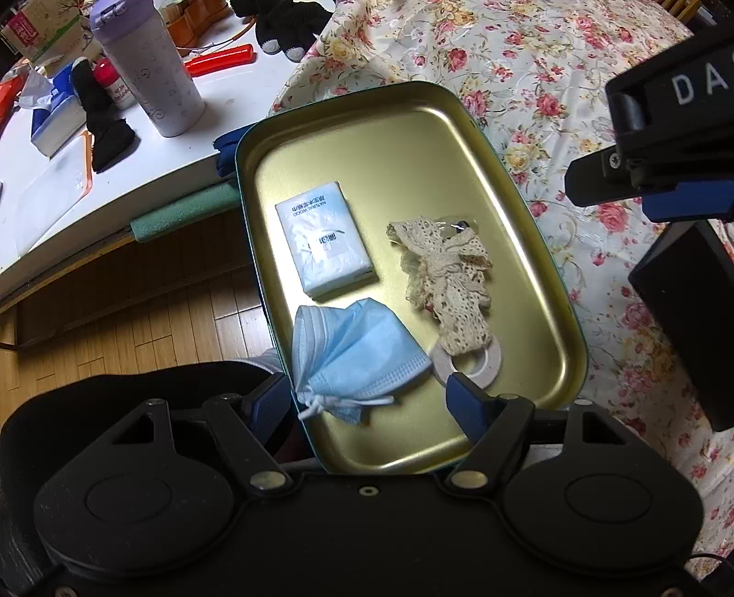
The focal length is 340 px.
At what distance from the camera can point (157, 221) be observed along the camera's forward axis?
1.073 feet

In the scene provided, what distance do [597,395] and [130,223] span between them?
1.603ft

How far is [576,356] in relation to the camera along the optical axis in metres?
0.22

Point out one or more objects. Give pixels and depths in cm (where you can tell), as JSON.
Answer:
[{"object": "purple bottle", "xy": [147, 69], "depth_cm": 20.3}, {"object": "gold-lined metal tin", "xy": [413, 137], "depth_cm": 27.8}, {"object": "black box", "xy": [688, 316]}, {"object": "white desk", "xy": [137, 152], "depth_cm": 29.3}, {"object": "tape ring", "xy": [481, 366]}, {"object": "crumpled blue face mask", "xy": [353, 358], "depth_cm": 19.9}]

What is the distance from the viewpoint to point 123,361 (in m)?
0.52

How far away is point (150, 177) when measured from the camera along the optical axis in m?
0.29

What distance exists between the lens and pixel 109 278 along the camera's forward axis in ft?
1.74

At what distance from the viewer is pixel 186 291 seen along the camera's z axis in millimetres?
545

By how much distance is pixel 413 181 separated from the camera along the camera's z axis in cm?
26.8

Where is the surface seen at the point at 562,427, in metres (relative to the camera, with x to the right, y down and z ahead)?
(0.053, 0.035, 0.079)

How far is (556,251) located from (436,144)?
0.453 ft

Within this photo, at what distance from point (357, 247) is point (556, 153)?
6.64 inches

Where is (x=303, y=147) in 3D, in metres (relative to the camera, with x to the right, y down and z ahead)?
(-0.059, -0.134, 0.278)

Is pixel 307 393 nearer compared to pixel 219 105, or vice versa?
pixel 307 393

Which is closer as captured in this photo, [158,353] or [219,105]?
[219,105]

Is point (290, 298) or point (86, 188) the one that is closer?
point (290, 298)

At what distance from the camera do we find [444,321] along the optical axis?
0.668 feet

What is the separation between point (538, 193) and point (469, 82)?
12.4 cm
